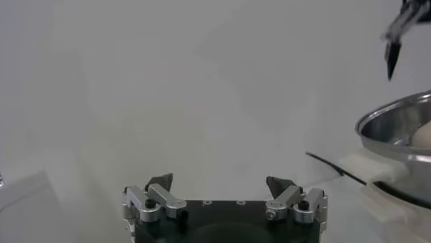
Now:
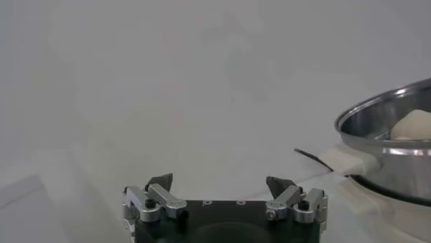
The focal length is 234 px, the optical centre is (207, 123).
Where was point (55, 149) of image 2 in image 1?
[62, 146]
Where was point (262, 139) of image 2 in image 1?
[272, 141]
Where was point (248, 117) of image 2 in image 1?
[259, 119]
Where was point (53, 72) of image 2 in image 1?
[62, 69]
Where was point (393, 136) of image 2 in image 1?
[415, 142]
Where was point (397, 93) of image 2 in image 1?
[420, 97]
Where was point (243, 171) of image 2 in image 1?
[253, 173]
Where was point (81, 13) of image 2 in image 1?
[91, 9]
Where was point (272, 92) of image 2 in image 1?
[284, 94]
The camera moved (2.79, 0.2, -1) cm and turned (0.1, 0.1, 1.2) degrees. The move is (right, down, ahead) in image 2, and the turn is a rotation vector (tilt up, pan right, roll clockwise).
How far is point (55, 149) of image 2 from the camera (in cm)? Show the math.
In image 1: (62, 146)
Lens distortion: small
Without the rotation = (62, 146) rotated by (-0.1, -0.1, -1.2) degrees = (62, 149)
Parallax in x = 62 - 55 = 7 px, too small to triangulate
Depth: about 73.3 cm
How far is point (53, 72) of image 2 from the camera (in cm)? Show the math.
In image 1: (62, 69)
Lens distortion: small
Without the rotation = (62, 69) rotated by (-0.1, -0.1, -1.2) degrees = (60, 72)
Parallax in x = 60 - 53 = 7 px, too small to triangulate
Depth: about 68.7 cm
